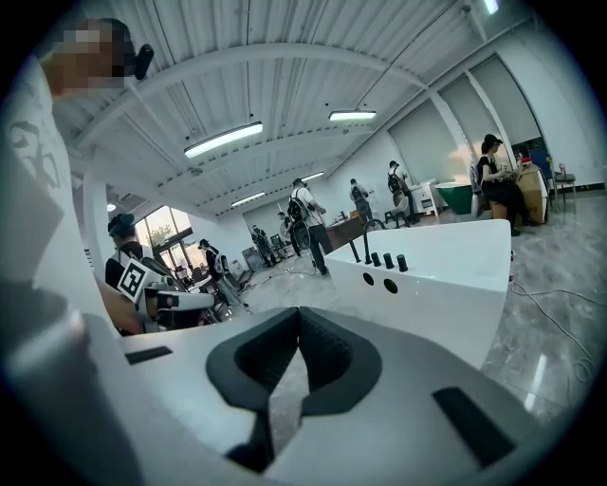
d(pixel (218, 130), pixel (248, 200)) (m)	3.05
camera range to pixel (269, 133) (m)	2.42
pixel (248, 200) distance to camera (m)	4.74
pixel (311, 296) vs pixel (227, 206) closest	pixel (311, 296)
